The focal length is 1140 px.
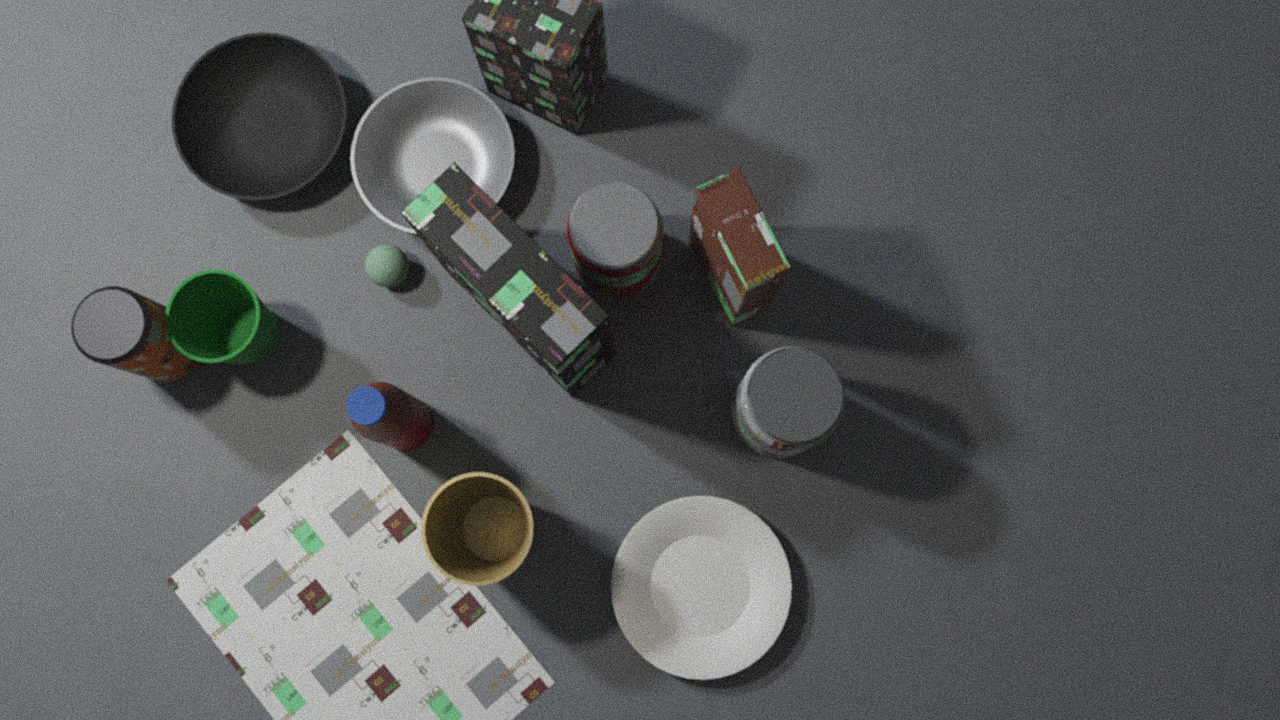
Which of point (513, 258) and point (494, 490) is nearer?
point (513, 258)

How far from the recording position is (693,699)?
3.322ft

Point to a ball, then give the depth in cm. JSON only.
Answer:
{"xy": [387, 265], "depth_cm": 103.2}

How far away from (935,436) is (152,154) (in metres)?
0.786

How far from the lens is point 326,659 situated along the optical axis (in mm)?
1019

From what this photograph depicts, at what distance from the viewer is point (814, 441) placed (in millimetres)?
936

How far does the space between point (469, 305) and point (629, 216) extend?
19.9cm

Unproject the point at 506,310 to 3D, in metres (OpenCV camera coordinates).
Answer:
(-0.101, -0.038, 0.864)

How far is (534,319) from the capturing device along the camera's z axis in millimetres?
863

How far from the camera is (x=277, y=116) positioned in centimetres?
109.0

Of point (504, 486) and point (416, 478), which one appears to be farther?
point (416, 478)

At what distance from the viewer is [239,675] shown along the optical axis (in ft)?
3.338

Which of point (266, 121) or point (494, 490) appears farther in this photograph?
point (266, 121)

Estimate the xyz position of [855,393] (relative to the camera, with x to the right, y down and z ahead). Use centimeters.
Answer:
(19.9, 3.1, 105.2)

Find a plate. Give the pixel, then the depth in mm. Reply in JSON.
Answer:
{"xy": [701, 587], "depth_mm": 1023}

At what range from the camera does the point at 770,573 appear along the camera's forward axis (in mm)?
1016

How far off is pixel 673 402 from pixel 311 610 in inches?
14.86

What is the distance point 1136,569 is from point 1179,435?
130 millimetres

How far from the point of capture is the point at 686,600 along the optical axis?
102.1 cm
